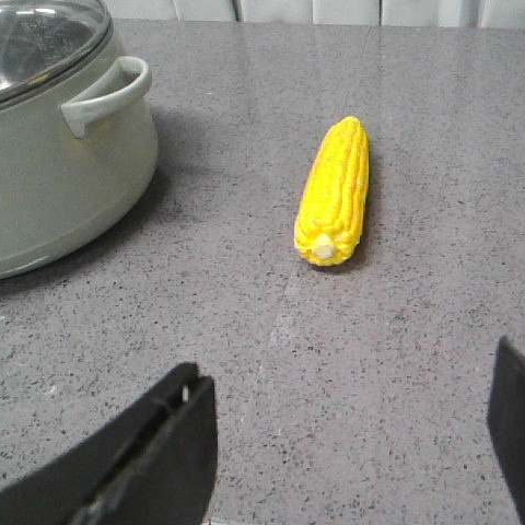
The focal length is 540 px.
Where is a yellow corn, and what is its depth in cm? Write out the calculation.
Position in the image: (331, 212)
Opposite edges: (308, 183), (365, 198)
Size in the image = √((365 - 308)² + (198 - 183)²) = 59 px
Actual size ≈ 4.4 cm
Distance = focal length · actual size / size in the image = 540 · 4.4 / 59 = 40.3 cm
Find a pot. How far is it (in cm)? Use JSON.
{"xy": [73, 128], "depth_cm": 35.4}
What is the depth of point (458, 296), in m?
0.373
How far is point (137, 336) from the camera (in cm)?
36.2
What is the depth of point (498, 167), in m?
0.478
